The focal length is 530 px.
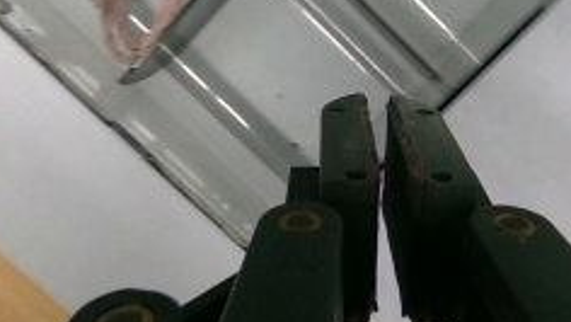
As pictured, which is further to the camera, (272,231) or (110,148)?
(110,148)

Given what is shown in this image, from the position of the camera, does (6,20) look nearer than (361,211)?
No

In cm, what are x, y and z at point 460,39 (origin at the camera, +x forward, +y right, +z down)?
(15.1, 5.3, -3.6)

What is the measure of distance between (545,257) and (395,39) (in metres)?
0.102

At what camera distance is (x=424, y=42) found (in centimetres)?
15.2

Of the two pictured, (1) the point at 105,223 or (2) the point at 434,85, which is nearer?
(2) the point at 434,85

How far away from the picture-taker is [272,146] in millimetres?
166

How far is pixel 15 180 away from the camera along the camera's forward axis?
0.180 metres

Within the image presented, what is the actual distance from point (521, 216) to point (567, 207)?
0.106 m

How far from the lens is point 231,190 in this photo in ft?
0.563

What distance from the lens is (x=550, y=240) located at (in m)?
0.066

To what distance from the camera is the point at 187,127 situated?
16.8 cm

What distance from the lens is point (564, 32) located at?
0.482 feet

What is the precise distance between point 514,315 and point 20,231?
0.556 feet

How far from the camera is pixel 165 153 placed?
0.562ft

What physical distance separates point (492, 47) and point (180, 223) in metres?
0.113

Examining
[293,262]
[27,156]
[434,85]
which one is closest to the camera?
[293,262]

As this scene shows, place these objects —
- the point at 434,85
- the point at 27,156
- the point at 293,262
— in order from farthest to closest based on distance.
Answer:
1. the point at 27,156
2. the point at 434,85
3. the point at 293,262

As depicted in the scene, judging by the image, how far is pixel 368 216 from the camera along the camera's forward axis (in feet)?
0.256

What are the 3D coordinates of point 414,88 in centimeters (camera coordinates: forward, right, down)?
(15.6, 4.0, -2.2)

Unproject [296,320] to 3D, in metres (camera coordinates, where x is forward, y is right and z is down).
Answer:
(0.056, 0.001, 0.016)

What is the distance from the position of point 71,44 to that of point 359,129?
111mm

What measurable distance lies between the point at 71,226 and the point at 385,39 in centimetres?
11.8
